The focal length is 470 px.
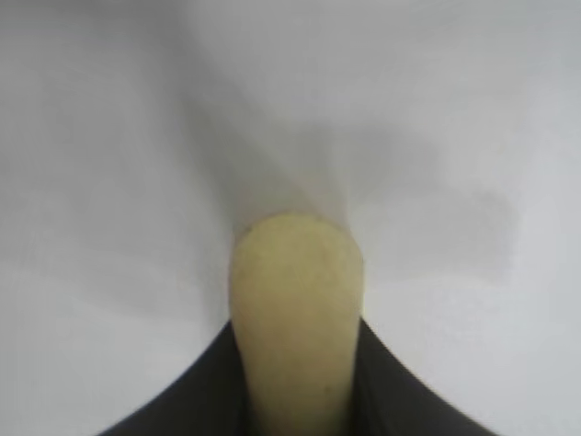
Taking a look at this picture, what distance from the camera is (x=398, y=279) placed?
140 mm

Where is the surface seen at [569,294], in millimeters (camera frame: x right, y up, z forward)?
(81, -22, 138)

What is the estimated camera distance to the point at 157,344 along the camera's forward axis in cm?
15.6

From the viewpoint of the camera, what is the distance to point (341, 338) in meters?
0.10

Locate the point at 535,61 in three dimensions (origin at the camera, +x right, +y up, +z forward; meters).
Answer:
(0.058, 0.037, 0.112)

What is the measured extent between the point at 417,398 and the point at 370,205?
0.204 ft

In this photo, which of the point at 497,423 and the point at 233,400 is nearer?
the point at 233,400

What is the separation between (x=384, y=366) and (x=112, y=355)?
10.7 centimetres

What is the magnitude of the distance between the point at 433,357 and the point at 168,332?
0.08 meters

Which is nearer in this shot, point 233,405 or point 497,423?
point 233,405

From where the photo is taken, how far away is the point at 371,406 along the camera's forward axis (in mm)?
74

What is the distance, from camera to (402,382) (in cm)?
8.2

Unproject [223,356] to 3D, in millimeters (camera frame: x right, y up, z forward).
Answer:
(-12, -26, 89)

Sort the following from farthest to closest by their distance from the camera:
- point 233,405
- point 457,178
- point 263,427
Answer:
1. point 457,178
2. point 263,427
3. point 233,405

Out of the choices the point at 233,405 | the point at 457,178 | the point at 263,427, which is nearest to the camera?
the point at 233,405

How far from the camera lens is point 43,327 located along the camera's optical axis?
0.15 meters

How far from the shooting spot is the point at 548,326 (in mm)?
144

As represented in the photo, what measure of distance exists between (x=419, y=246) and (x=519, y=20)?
2.42 inches

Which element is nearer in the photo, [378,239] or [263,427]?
[263,427]

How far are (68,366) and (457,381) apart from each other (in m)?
0.13

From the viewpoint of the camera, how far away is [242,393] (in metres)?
0.08

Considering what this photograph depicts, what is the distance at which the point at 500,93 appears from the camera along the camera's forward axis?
11.6 centimetres

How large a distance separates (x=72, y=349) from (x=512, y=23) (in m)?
0.16
